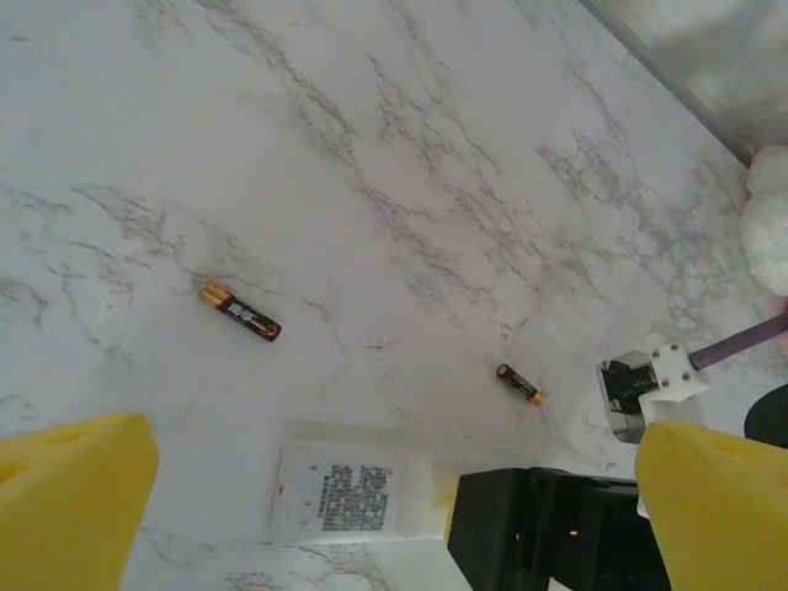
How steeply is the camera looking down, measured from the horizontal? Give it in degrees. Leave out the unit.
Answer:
57
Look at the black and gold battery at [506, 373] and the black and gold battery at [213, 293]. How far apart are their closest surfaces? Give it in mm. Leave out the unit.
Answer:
156
